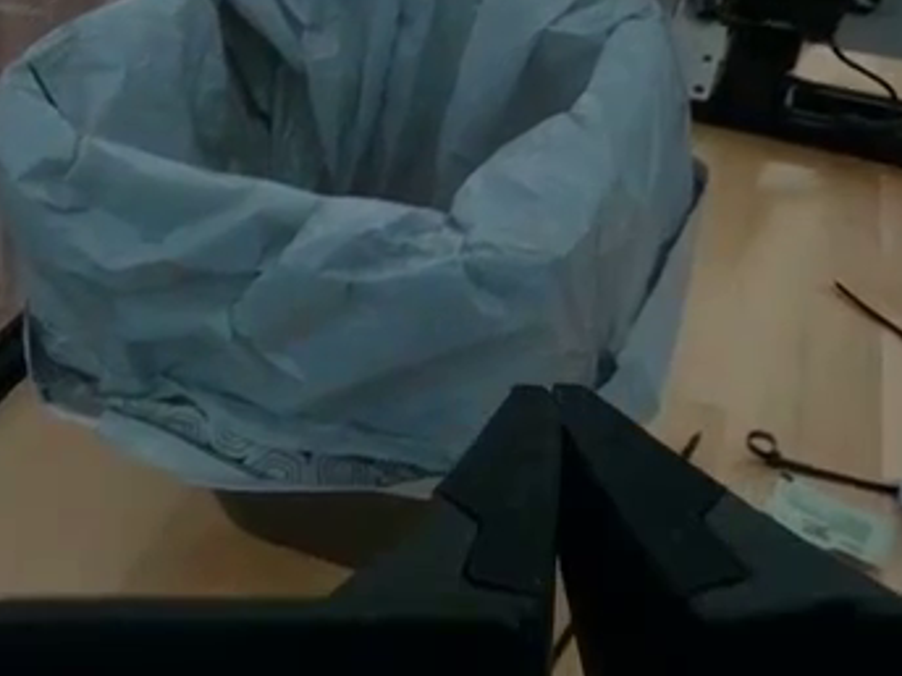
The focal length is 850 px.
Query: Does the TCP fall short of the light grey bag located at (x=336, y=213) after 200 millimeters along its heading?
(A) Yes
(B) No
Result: B
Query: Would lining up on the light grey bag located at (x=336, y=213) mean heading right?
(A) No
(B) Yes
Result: A
